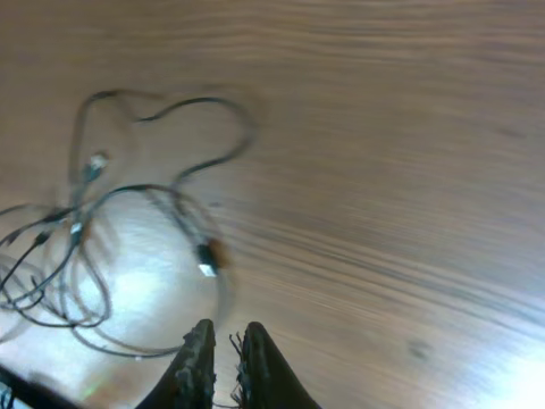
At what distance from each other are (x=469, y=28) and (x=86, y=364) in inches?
21.11

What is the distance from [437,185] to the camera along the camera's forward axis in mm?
260

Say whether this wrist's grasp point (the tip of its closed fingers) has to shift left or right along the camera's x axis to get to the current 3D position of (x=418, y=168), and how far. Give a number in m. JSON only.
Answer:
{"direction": "right", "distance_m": 0.109}

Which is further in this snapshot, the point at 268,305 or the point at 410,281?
the point at 268,305

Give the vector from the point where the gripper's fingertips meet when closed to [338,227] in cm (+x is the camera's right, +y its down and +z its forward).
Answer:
(6.1, -1.7, 19.8)

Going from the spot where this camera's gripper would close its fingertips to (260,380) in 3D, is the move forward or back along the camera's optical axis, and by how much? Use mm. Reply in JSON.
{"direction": "back", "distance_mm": 30}

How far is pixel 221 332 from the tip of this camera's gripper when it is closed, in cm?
28.7

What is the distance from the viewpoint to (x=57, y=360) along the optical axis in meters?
0.490

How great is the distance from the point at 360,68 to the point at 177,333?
30.9cm

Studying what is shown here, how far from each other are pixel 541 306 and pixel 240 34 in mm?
281

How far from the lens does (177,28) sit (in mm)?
301

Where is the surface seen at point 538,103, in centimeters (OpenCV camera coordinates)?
(15.4, -5.9, 23.1)

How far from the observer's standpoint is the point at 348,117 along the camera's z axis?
27.0 cm

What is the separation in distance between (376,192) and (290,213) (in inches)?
2.70

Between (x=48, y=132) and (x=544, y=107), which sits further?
(x=48, y=132)

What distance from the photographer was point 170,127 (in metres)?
0.327

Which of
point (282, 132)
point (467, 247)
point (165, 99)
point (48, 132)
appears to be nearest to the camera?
point (467, 247)

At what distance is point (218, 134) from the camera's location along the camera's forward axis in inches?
12.23

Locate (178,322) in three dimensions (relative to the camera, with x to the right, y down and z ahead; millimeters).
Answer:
(-99, 124, 382)

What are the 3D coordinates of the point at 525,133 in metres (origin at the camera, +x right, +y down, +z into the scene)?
(0.151, -0.043, 0.236)

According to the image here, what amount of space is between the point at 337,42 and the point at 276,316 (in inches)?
9.01

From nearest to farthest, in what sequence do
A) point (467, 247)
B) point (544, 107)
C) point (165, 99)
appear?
point (544, 107) → point (467, 247) → point (165, 99)

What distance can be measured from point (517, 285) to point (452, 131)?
11.0 centimetres

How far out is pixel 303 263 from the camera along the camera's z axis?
0.311m

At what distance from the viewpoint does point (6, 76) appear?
1.286ft

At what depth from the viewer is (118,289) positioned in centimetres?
40.4

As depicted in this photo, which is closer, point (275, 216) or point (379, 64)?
point (379, 64)
